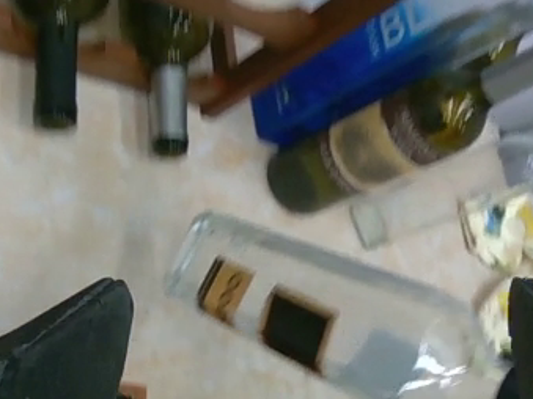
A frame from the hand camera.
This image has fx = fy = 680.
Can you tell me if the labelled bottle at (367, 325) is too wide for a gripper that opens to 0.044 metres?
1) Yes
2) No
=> 1)
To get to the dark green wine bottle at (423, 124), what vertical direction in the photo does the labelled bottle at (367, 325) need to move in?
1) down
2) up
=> 2)
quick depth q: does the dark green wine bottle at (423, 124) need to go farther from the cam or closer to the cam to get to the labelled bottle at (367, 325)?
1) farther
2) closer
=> 2)
